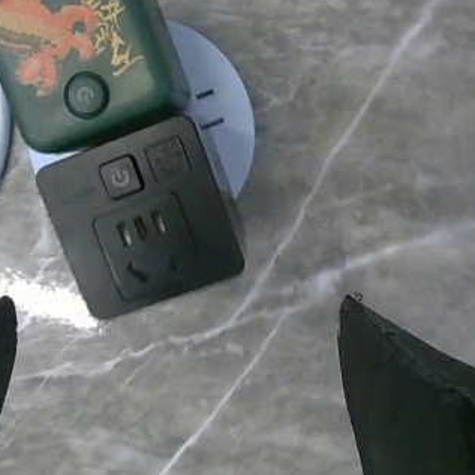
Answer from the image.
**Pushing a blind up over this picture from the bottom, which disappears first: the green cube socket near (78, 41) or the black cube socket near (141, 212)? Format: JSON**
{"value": "the black cube socket"}

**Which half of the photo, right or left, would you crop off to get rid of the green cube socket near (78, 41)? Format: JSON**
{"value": "left"}

